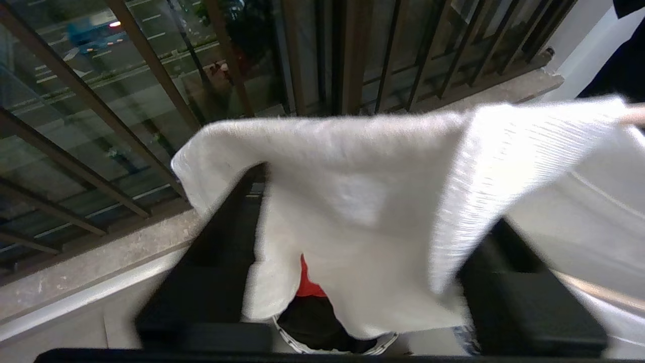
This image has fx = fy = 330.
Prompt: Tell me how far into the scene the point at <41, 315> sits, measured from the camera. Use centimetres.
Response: 108.4

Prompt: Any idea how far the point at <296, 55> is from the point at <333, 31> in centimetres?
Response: 10.3

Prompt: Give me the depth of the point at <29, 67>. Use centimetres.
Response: 56.4

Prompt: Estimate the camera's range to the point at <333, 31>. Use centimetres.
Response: 76.9

